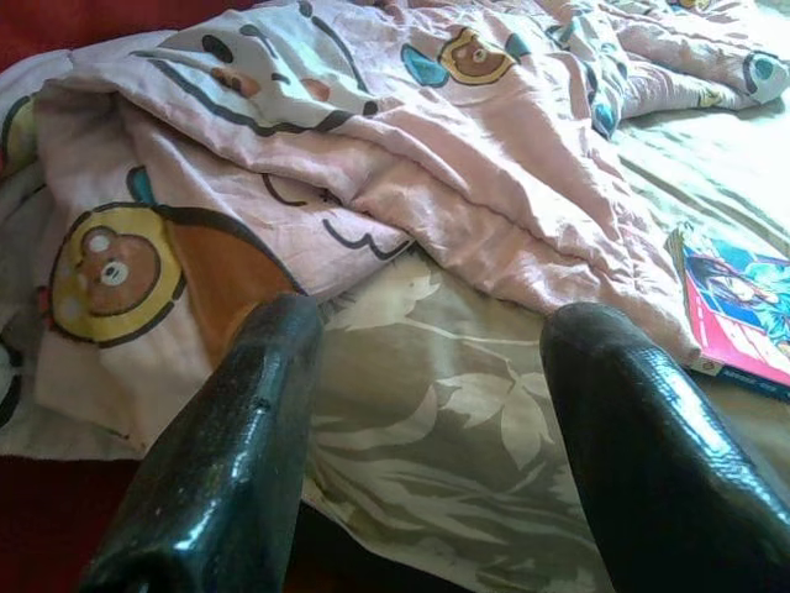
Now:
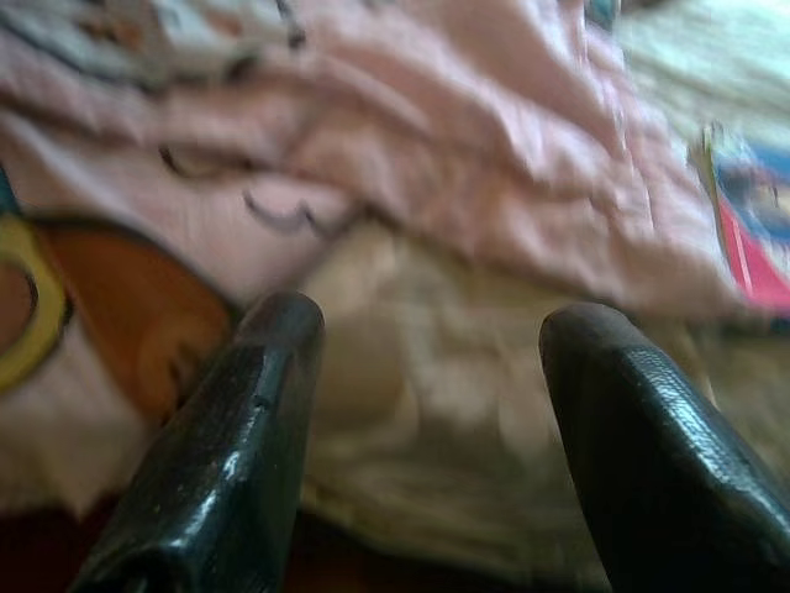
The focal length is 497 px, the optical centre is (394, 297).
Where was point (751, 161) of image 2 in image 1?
[713, 256]
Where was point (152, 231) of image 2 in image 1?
[254, 235]
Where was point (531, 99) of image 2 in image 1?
[546, 182]
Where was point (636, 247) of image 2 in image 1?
[620, 303]
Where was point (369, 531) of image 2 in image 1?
[364, 537]
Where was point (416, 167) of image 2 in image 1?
[455, 219]
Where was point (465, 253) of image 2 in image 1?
[487, 293]
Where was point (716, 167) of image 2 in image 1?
[686, 257]
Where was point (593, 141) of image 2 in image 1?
[592, 219]
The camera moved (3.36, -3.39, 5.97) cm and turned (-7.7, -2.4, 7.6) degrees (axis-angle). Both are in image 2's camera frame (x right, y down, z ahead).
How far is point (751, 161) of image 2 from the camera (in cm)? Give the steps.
Same point in image 1: (713, 256)
Lens distortion: small
Without the rotation = (713, 256) rotated by (7.7, 2.4, -7.6) degrees = (739, 139)
Parallax in y = 139 - 161 = -22 px
Pixels from centre = 139 - 297 = -158 px
Depth = (focal length * move down - pixels from centre * move ahead) / parallax = (497 * (-3.39) - (-158) * 5.97) / (-22) = (-1684.83 - (-943.26)) / (-22) = -741.57 / (-22) = 33.7 cm
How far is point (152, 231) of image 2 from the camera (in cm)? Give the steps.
Same point in image 1: (254, 235)
Lens distortion: small
Without the rotation = (254, 235) rotated by (7.7, 2.4, -7.6) degrees = (262, 185)
Parallax in x = 262 - 152 = 110 px
Pixels from centre = 262 - 394 = -132 px
Depth = (focal length * move right - pixels from centre * move ahead) / parallax = (497 * 3.36 - (-132) * 5.97) / 110 = (1669.92 - (-788.04)) / 110 = 2457.96 / 110 = 22.3 cm
